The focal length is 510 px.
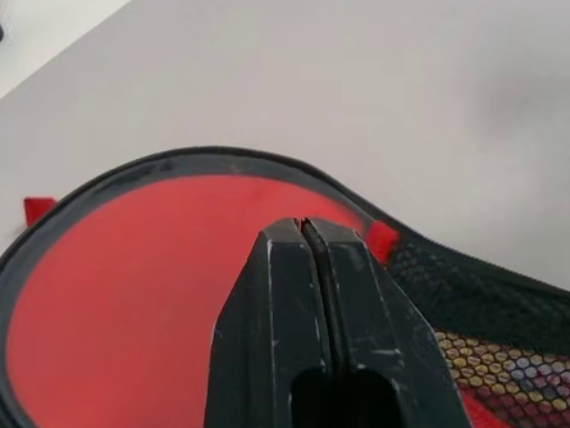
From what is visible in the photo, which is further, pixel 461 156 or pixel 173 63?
pixel 173 63

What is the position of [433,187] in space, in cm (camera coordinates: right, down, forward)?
(7.8, -1.4, 27.1)

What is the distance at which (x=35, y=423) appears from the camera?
0.609ft

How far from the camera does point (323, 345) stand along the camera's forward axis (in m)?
0.063

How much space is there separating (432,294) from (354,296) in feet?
0.421

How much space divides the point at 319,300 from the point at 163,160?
8.96 inches

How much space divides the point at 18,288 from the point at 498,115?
0.276 metres

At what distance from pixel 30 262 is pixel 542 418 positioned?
21.3 centimetres

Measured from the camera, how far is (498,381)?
6.32 inches

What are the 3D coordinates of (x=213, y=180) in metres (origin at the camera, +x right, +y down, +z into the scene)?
(-0.037, -0.018, 0.260)

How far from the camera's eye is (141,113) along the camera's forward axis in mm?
356

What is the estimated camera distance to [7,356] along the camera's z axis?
206 mm

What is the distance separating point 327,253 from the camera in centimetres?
7.6

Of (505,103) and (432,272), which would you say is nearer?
(432,272)

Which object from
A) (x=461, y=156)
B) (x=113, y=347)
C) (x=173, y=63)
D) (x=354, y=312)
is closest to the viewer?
(x=354, y=312)

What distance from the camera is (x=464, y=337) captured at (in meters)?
0.174

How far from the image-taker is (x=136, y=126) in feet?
1.137

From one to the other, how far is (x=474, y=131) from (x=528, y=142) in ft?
0.095

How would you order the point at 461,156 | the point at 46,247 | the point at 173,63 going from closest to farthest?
the point at 46,247, the point at 461,156, the point at 173,63

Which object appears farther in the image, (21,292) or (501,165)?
(501,165)

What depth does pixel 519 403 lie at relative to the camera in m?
0.155

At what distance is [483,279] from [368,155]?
0.125 meters

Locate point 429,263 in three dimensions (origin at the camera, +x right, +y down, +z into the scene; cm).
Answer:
(5.5, 1.9, 19.5)
